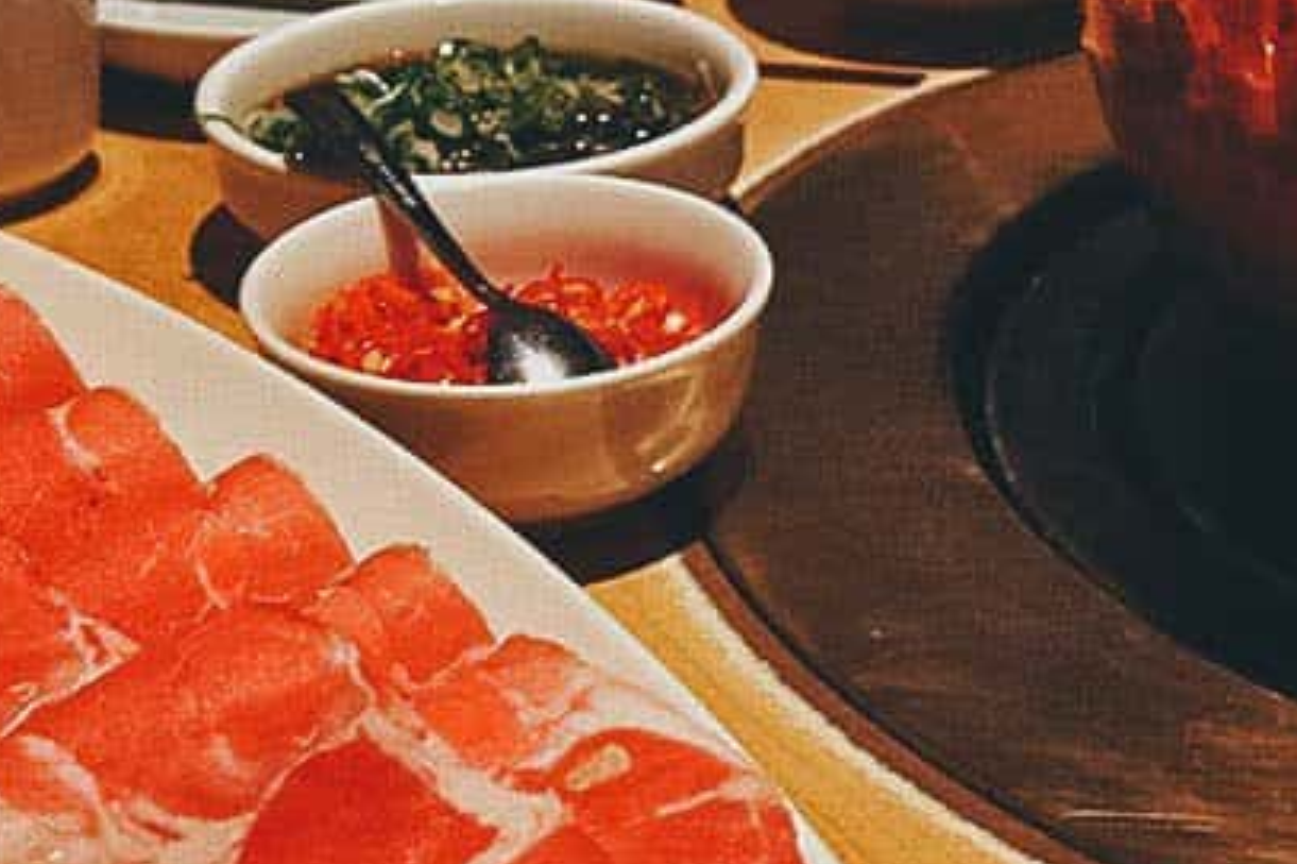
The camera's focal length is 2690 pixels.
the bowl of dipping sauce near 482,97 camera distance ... 53.6 centimetres
